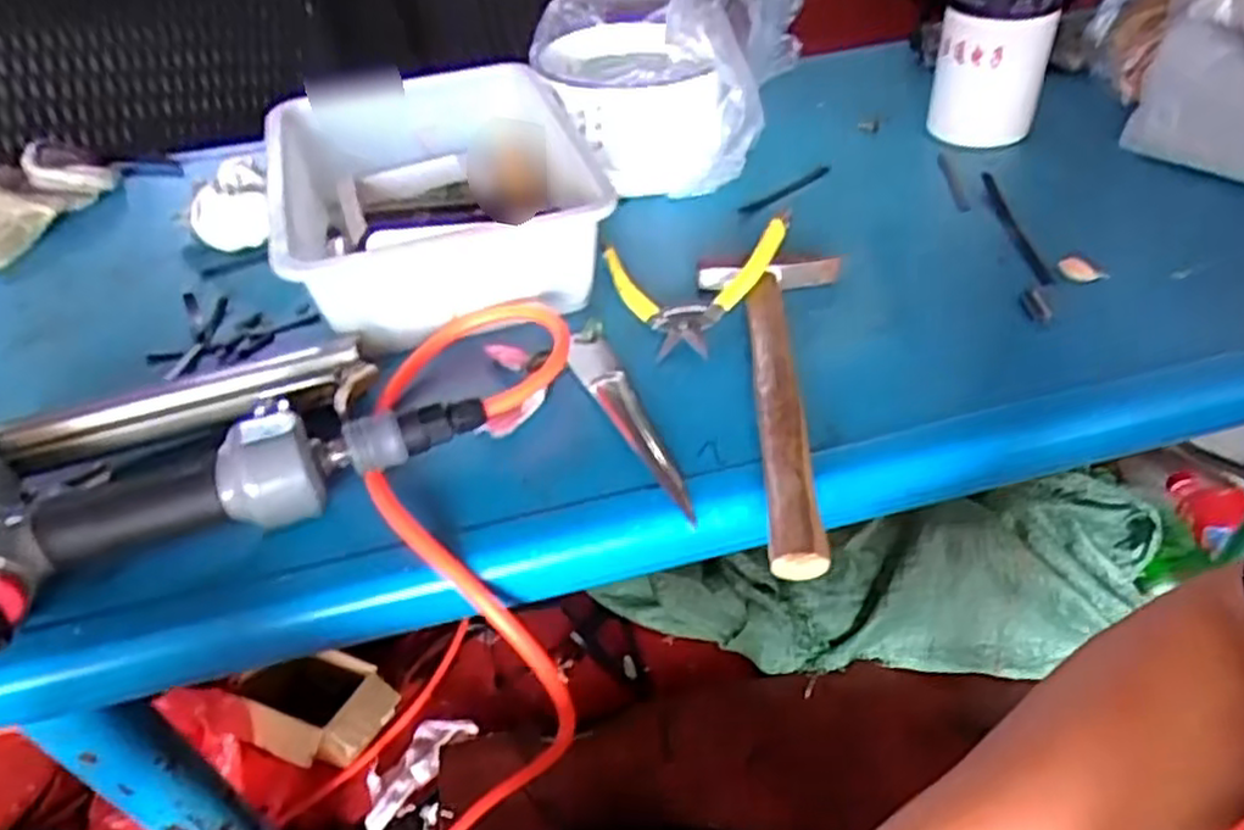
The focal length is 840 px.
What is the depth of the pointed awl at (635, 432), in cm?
48.0
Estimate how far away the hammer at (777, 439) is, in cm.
47.3
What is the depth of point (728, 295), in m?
0.522
